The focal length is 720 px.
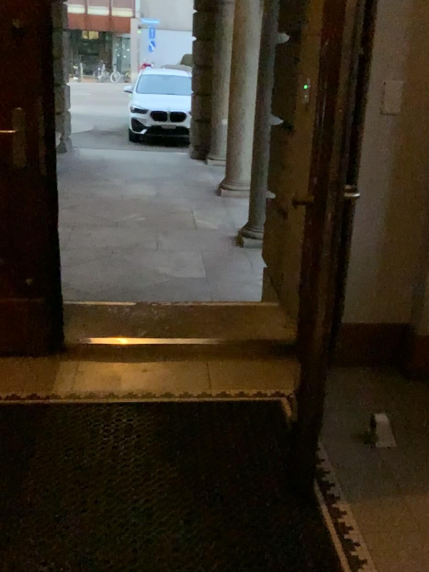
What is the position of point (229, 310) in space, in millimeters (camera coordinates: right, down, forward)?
(82, 136, 3980)

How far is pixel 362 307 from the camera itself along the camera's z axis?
344 centimetres

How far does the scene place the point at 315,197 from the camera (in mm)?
2231

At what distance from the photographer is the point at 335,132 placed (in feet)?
7.60

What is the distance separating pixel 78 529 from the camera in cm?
224

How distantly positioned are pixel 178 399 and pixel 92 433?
43cm

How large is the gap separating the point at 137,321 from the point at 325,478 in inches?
63.8

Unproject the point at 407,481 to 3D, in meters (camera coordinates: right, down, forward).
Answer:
(0.69, 0.70, 2.53)

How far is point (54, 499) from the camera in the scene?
7.85 ft

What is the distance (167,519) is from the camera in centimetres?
231

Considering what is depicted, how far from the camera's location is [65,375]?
3269 mm

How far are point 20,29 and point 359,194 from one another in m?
1.59

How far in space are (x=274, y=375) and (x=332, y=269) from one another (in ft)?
3.94

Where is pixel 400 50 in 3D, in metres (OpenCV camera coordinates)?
(0.79, -1.00, 3.05)

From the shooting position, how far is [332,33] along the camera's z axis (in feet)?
7.78

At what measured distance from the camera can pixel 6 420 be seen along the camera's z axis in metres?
2.88
